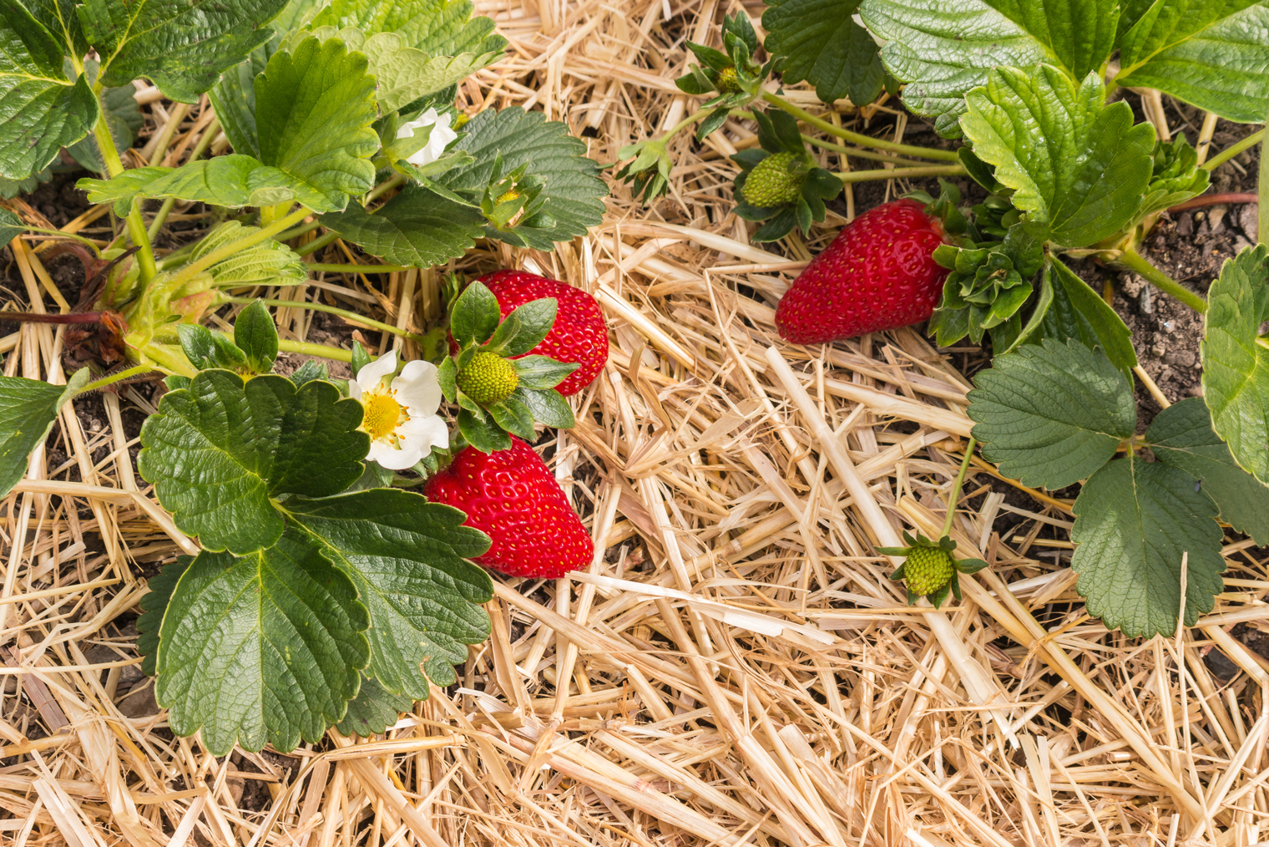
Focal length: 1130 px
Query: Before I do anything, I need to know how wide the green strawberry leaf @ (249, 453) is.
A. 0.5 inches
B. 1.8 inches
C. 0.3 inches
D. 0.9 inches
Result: B
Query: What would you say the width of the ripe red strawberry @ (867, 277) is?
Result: 1.1 inches.
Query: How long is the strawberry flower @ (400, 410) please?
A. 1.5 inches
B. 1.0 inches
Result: B
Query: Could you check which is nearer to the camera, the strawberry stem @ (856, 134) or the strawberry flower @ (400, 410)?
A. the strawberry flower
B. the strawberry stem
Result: A
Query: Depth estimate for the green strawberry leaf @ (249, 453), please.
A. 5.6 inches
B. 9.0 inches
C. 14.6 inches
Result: B
